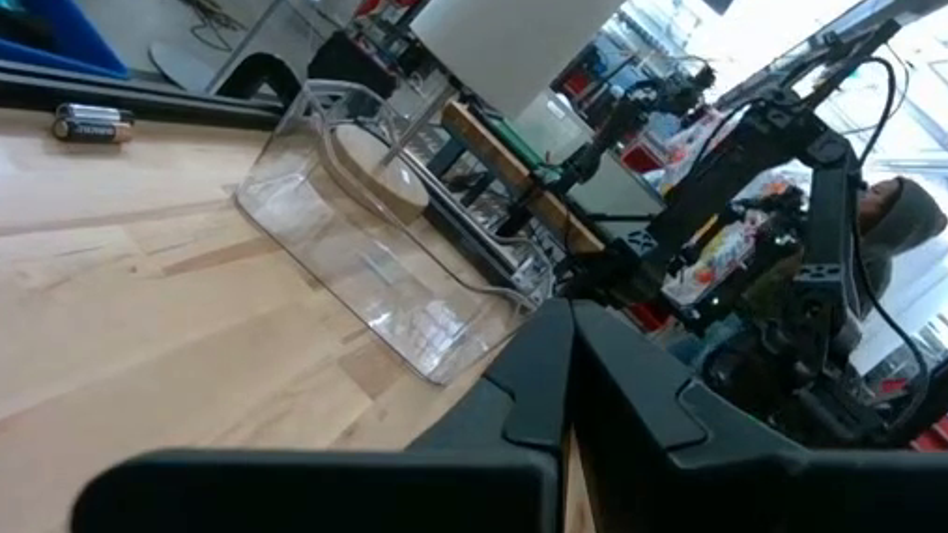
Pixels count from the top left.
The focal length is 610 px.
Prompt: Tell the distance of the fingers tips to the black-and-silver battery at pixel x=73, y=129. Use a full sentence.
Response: Measured at the fingertips, my distance to the black-and-silver battery at pixel x=73, y=129 is 15.7 inches.

